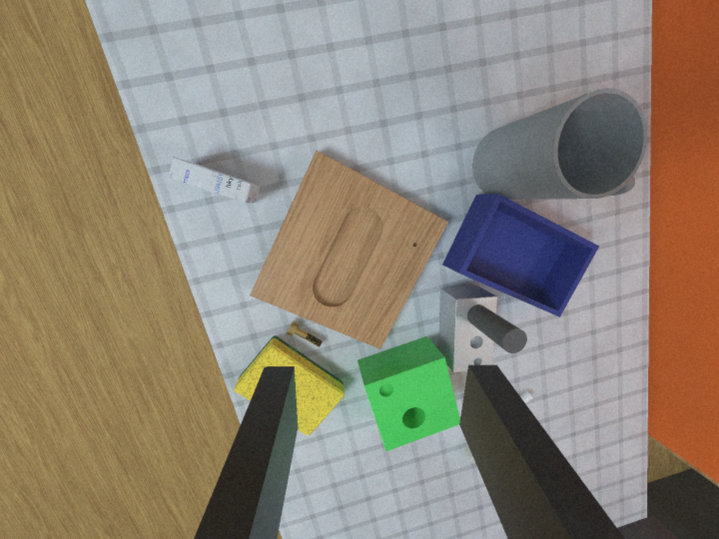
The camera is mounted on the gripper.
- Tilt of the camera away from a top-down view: 15 degrees
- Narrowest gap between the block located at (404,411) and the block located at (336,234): 0.014 metres
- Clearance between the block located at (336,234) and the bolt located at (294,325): 0.012 metres
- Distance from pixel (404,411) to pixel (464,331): 0.102 metres
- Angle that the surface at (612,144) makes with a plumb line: 0 degrees
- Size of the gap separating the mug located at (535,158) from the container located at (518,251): 0.005 metres
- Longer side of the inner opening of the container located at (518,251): 0.117 metres
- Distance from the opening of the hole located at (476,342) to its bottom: 0.008 metres
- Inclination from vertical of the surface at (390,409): 90 degrees
